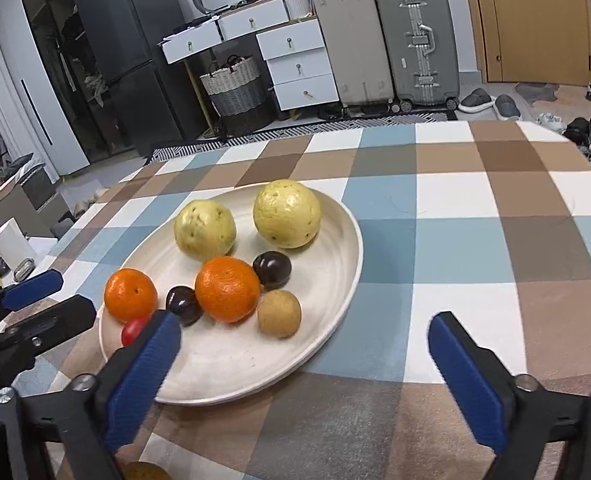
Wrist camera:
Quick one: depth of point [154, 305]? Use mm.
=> 219 millimeters
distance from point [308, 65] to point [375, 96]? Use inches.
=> 16.1 inches
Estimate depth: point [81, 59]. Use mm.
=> 1864 millimeters
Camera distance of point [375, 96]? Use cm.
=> 158.6 centimeters
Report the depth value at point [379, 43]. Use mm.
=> 1365 millimeters
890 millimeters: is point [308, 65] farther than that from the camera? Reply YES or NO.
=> YES
